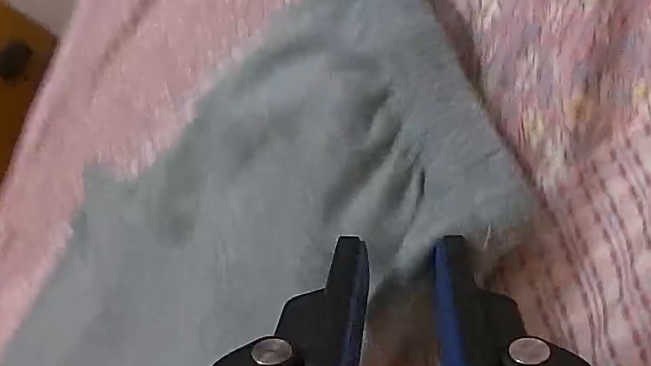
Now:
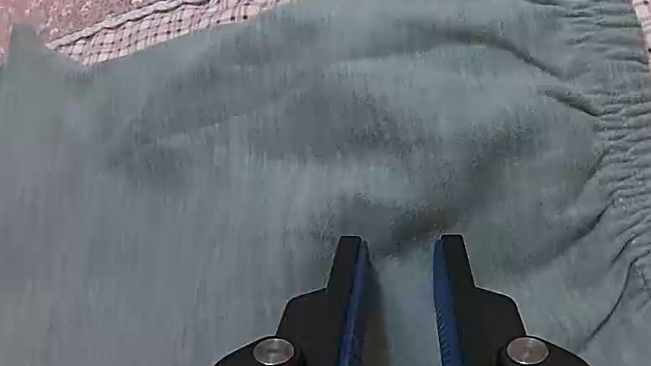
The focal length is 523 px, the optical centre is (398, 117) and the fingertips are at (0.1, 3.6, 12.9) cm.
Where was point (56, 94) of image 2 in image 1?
[117, 201]
